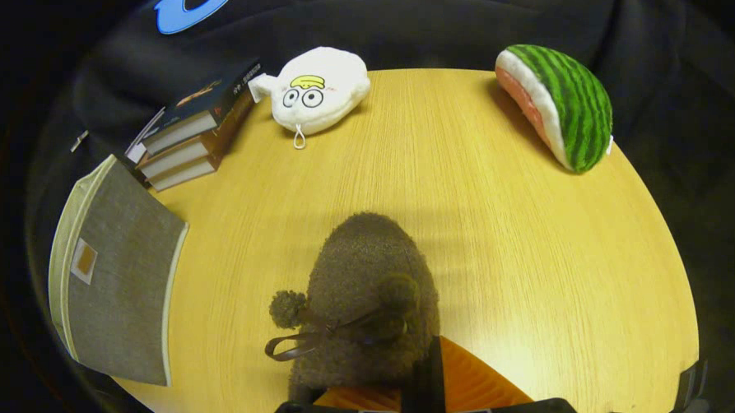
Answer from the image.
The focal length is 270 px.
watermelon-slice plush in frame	Yep
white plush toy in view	Yep
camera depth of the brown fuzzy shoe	5 inches
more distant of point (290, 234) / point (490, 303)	Point (290, 234)
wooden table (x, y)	(551, 254)
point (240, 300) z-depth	10 inches
